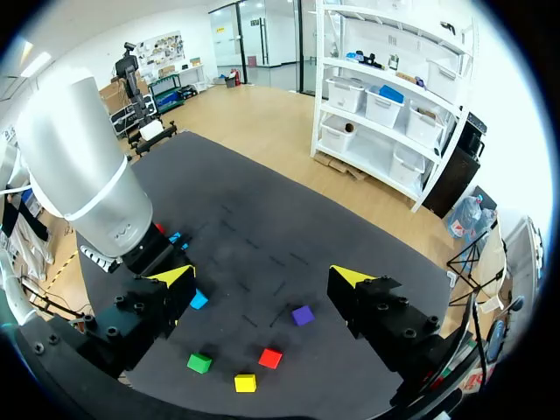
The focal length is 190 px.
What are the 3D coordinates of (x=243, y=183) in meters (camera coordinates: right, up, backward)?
(-0.069, 0.058, -0.518)

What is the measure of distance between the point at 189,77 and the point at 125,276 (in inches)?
166.53

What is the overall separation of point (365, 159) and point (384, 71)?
792 mm

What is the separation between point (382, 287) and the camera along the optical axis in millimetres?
68

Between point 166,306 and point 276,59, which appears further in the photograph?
point 276,59

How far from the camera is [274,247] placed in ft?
1.28

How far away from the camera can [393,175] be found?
4.120ft

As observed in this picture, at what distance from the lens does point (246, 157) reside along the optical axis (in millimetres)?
593

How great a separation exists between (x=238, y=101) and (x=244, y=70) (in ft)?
3.92

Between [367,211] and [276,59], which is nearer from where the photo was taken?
[367,211]

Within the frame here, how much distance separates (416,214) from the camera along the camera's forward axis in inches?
47.43

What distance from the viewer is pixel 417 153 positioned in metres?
1.14

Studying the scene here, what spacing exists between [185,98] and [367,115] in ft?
11.49

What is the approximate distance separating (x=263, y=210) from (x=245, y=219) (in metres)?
0.05

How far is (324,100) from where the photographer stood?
2648mm

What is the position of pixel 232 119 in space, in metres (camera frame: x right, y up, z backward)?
(-0.493, 1.165, -2.337)

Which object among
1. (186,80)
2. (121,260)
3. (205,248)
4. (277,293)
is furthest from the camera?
(186,80)

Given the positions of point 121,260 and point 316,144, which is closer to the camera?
point 121,260

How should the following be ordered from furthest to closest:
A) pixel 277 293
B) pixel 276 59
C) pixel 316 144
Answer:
pixel 276 59 > pixel 316 144 > pixel 277 293

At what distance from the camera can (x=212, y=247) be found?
396 millimetres

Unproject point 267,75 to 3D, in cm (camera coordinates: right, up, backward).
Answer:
(-1.6, 260.5, -311.1)

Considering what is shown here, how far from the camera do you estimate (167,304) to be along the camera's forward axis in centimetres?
6.6

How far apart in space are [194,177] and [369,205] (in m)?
1.30
